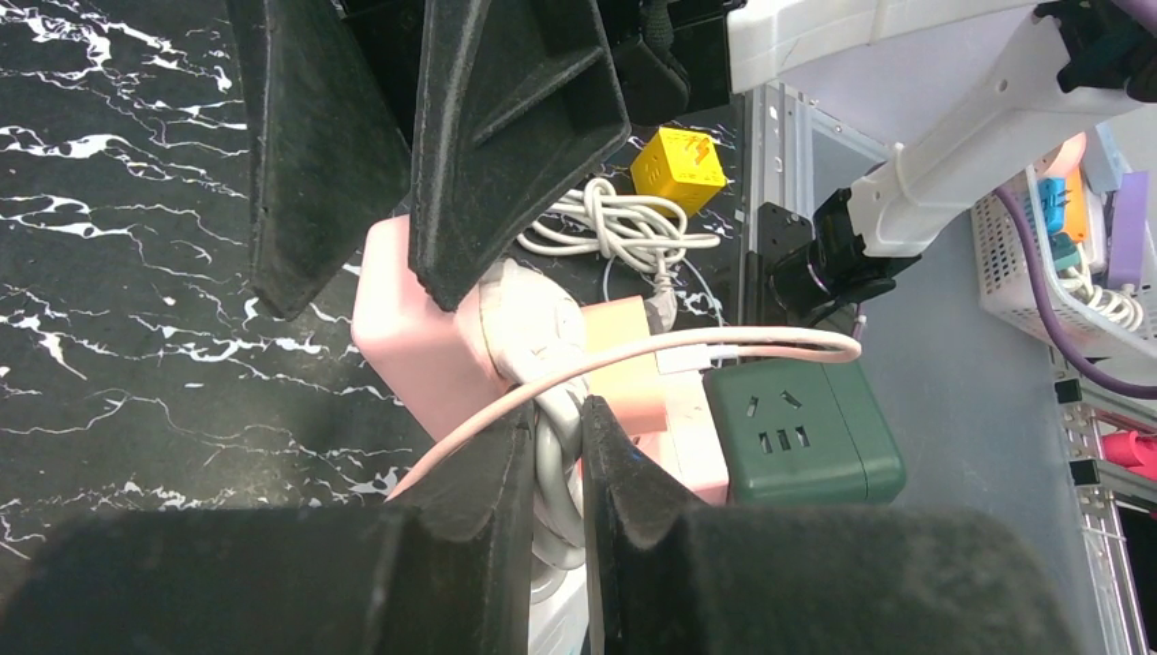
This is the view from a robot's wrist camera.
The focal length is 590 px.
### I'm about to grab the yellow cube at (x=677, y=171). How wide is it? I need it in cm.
8.3 cm

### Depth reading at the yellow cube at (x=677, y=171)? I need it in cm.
52.9 cm

